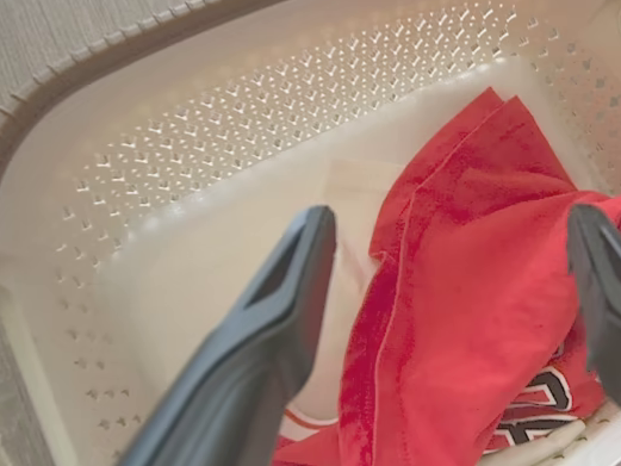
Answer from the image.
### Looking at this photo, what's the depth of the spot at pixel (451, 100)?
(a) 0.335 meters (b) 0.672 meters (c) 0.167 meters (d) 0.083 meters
a

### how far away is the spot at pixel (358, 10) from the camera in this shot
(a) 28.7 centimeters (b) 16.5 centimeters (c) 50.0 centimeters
a

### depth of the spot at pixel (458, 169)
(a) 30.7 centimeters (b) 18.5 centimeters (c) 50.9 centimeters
a

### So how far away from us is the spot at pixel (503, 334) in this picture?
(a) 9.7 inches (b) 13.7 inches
a

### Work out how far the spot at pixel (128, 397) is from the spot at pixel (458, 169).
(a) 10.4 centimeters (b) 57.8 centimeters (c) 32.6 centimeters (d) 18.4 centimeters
d

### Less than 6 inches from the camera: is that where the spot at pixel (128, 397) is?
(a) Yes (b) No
b

